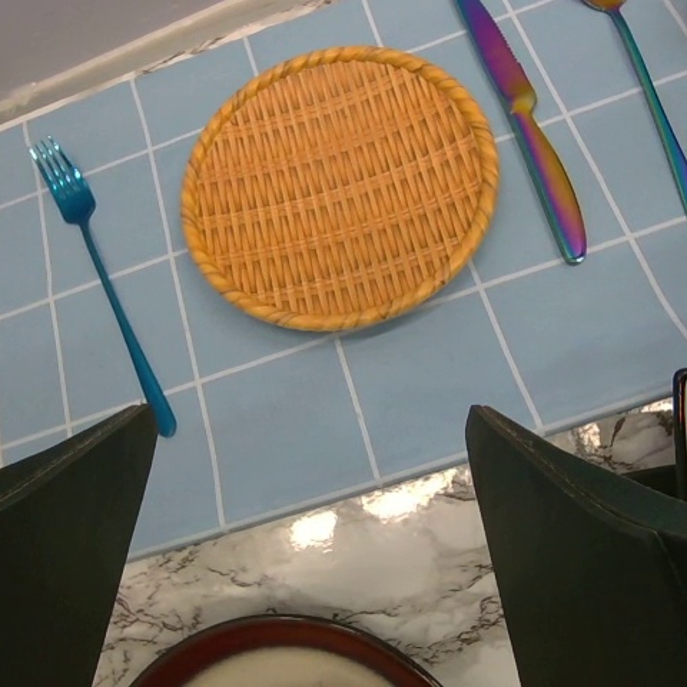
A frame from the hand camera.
In a straight line, is the glossy dark plate at (201, 651) more than 10 centimeters from where the gripper's fingertips are? True or false? True.
Is the fork at (69, 189) located left of the jaws in this frame? True or false? True.
Name the horizontal side of the knife at (505, 72), as seen in the picture, where the gripper is. Left.
is the knife at (505, 72) down or up from the fork at (69, 189) in the frame Up.
Would a 50 centimeters forward shift leave the gripper's fingertips short of the fork at (69, 189)? True or false? False.
Does pushing the gripper 60 centimeters ahead make its fingertips overshoot the knife at (505, 72)? True or false? True.
